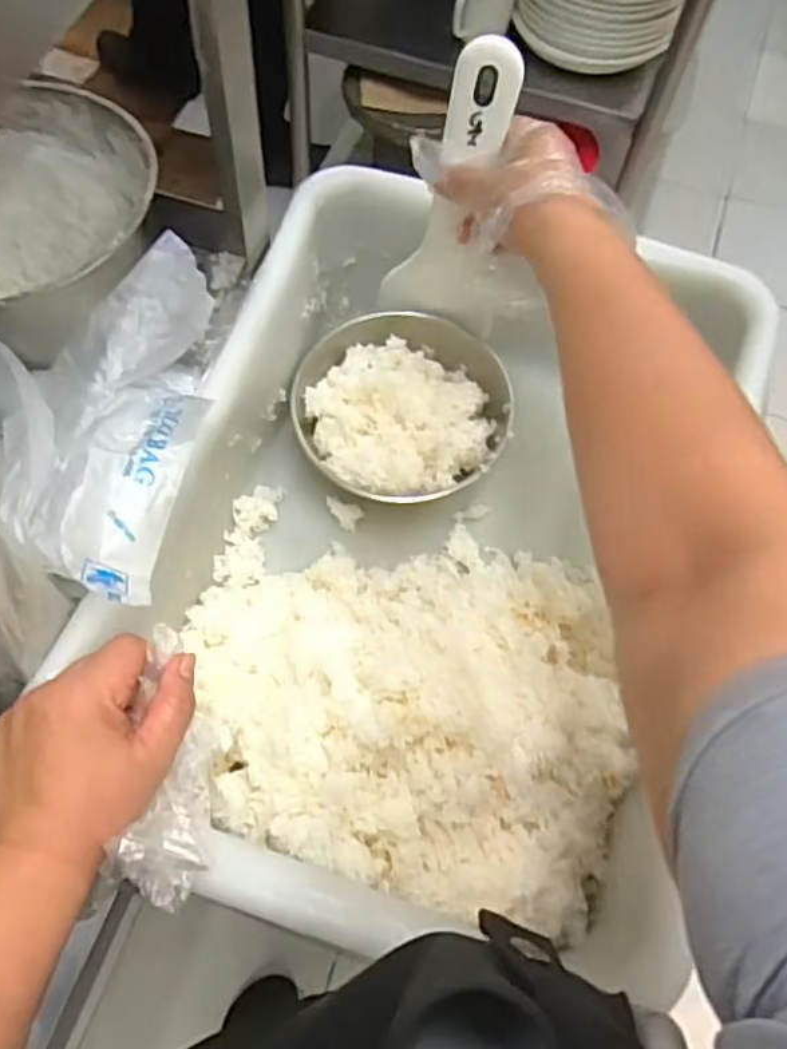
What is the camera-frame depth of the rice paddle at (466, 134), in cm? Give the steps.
Opposite edges: (504, 35), (411, 311)
Actual size across the view ≈ 20.2 cm
Size in pixels = √((504 − 411)² + (311 − 35)²) = 291 px
Focal length ≈ 800 px
Distance = focal length × actual size ÷ size in pixels = 800 × 20.2 ÷ 291 = 55.5 cm
